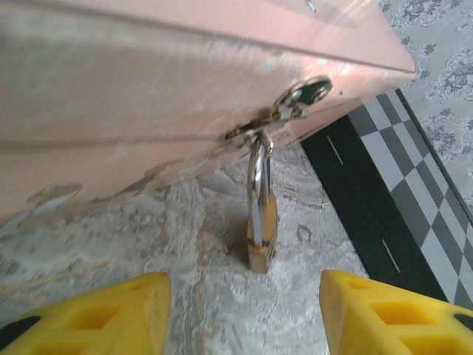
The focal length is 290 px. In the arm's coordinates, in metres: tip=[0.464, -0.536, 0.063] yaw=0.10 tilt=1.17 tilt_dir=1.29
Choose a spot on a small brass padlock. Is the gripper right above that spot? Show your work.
Small brass padlock: at (261, 229)
Spot straight below the gripper: (189, 301)
Gap right in the picture ≈ 0.011 m
Gap up in the picture ≈ 0.024 m
Picture right, in the arm's axes = (cos(yaw), sin(yaw)) = (cos(0.10), sin(0.10)) = (0.995, 0.100)
Picture up, in the arm's axes = (-sin(yaw), cos(yaw)) = (-0.100, 0.995)
Move = gap right × picture right + gap up × picture up = 0.011 × (0.995, 0.100) + 0.024 × (-0.100, 0.995) = (0.009, 0.025) m
New position = tip + move = (0.464, -0.536) + (0.009, 0.025) = (0.473, -0.511) m
Length of the move = √(0.009² + 0.025²) = 0.027 m
Lined up (within 0.02 m)? 0.027 ≥ 0.02, so no
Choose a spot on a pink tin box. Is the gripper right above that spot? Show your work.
Pink tin box: at (148, 89)
Spot straight below the gripper: (189, 301)
Gap right in the picture ≈ -0.056 m
Gap up in the picture ≈ 0.014 m
Picture right, in the arm's axes = (cos(yaw), sin(yaw)) = (cos(0.10), sin(0.10)) = (0.995, 0.100)
Picture up, in the arm's axes = (-sin(yaw), cos(yaw)) = (-0.100, 0.995)
Move = gap right × picture right + gap up × picture up = -0.056 × (0.995, 0.100) + 0.014 × (-0.100, 0.995) = (-0.057, 0.008) m
New position = tip + move = (0.464, -0.536) + (-0.057, 0.008) = (0.407, -0.528) m
Length of the move = √((-0.057)² + 0.008²) = 0.058 m
Lined up (within 0.02 m)? 0.058 ≥ 0.02, so no
